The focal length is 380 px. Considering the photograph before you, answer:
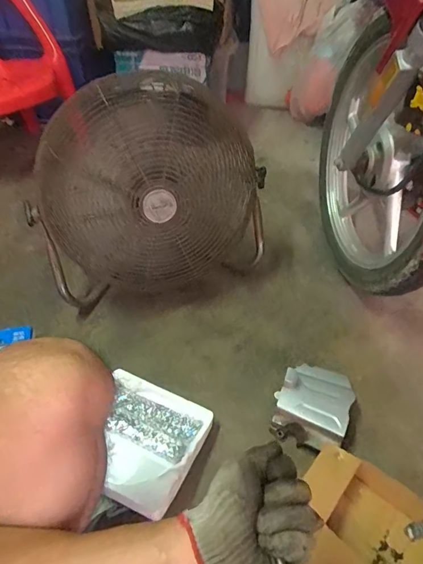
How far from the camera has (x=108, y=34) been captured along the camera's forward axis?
109.1 centimetres

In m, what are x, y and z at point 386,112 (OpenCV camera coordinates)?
(0.311, -0.302, 0.682)

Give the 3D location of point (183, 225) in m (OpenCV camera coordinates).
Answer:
(-0.061, -0.123, 0.835)

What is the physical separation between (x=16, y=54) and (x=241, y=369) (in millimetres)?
1446

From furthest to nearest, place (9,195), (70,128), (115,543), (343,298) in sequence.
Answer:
1. (9,195)
2. (343,298)
3. (70,128)
4. (115,543)

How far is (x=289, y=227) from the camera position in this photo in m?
1.22

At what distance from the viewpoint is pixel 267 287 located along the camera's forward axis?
106.6 centimetres

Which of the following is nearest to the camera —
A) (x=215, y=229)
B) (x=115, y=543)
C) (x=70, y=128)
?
(x=115, y=543)

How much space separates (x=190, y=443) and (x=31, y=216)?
22.16 inches

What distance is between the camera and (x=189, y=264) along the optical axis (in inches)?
36.29

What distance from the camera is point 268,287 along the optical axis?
1.07 m

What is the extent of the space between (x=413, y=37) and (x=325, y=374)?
594mm

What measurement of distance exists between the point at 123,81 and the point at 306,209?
0.70 m

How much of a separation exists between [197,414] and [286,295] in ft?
1.46

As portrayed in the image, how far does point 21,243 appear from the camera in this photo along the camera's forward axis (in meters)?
1.13

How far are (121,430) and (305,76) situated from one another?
154.0 cm

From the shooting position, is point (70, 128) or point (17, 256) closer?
point (70, 128)

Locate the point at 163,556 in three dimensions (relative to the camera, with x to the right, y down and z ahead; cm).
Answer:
(-3.6, 20.9, 29.0)

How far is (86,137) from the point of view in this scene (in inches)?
28.99

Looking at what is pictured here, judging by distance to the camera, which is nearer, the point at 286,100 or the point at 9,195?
the point at 9,195

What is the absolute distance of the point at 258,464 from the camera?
13.78 inches

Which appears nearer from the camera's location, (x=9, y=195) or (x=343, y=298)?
(x=343, y=298)

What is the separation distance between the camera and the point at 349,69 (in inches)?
36.72
